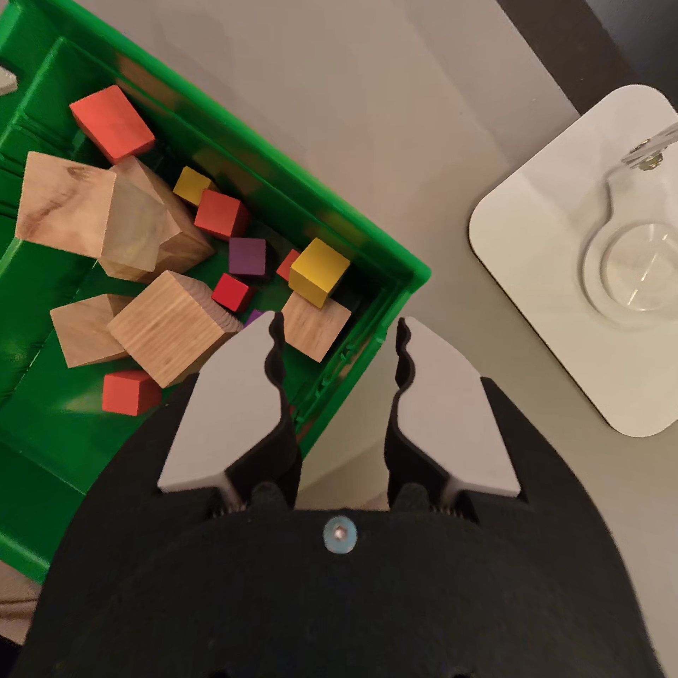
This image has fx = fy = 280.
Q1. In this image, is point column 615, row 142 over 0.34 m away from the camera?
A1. no

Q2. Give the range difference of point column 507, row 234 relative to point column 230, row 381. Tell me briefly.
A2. 0.126 m more distance.

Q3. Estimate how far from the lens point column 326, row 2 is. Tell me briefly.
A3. Depth: 0.205 m.

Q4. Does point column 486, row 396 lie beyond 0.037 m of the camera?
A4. yes

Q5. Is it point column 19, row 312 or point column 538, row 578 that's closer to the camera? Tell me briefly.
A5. The closer one is point column 538, row 578.

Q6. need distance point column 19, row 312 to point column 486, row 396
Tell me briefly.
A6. Close to 0.284 m.

